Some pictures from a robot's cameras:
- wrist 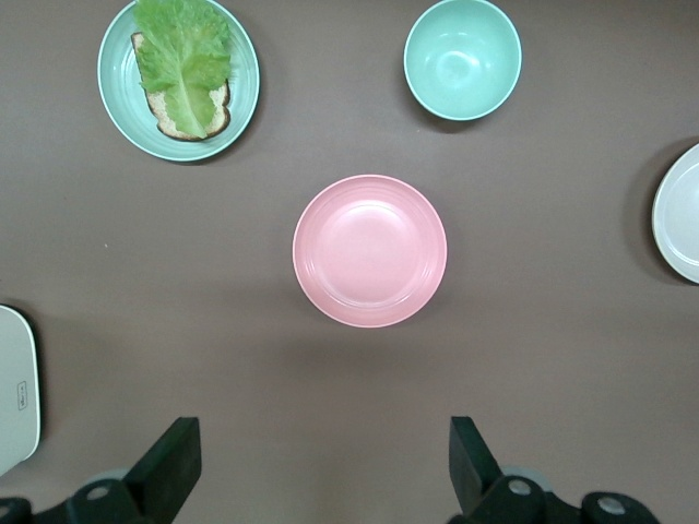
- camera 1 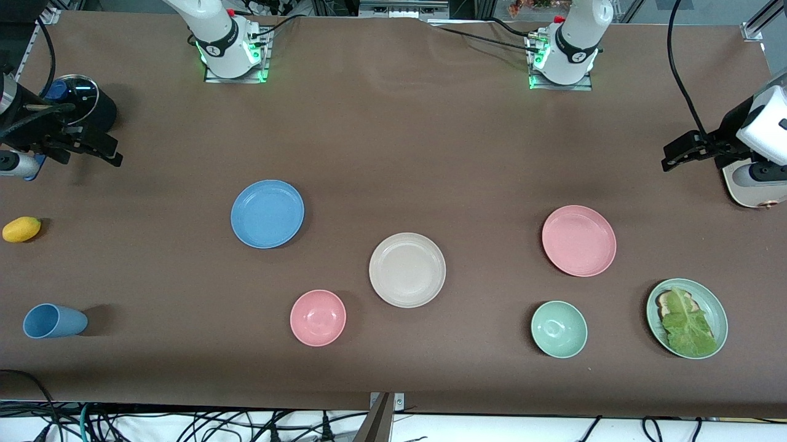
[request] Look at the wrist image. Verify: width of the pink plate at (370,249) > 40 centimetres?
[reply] No
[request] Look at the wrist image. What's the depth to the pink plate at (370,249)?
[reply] Approximately 56.3 centimetres
